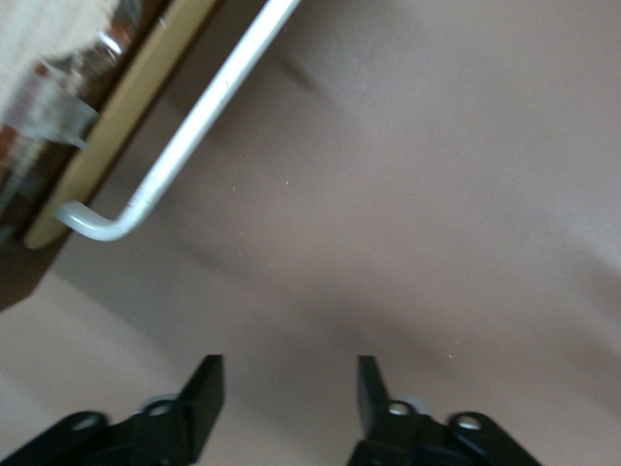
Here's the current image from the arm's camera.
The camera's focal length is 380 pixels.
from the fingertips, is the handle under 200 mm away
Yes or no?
yes
